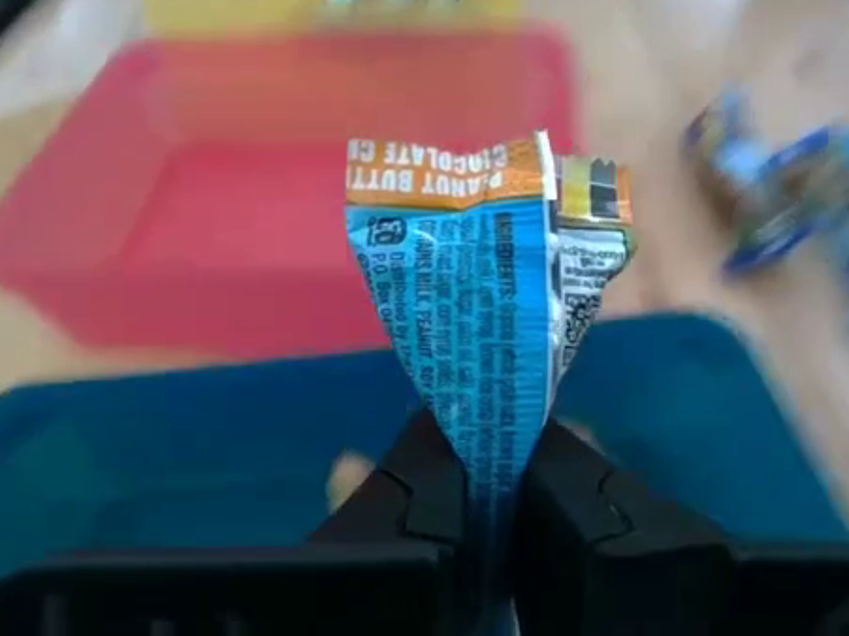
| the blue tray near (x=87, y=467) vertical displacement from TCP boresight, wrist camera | Down: 7.9 cm |
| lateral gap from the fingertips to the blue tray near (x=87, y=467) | Left: 13.1 cm |
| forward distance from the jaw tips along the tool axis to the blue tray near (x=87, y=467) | 9.4 cm |
